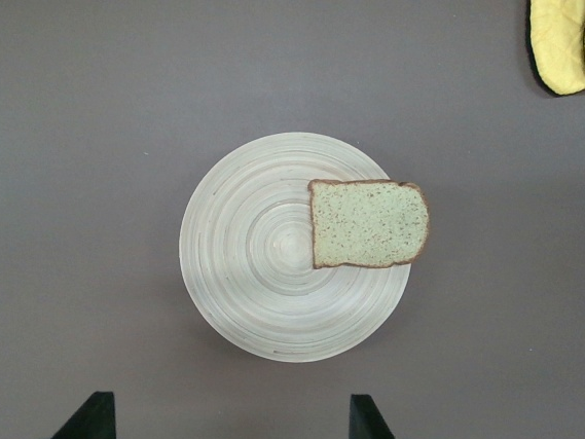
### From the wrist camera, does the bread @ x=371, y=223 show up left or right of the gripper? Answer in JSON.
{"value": "right"}

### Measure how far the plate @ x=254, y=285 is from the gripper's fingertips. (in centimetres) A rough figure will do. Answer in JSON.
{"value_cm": 38}

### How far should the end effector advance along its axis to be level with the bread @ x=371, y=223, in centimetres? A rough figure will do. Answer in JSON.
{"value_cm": 33}

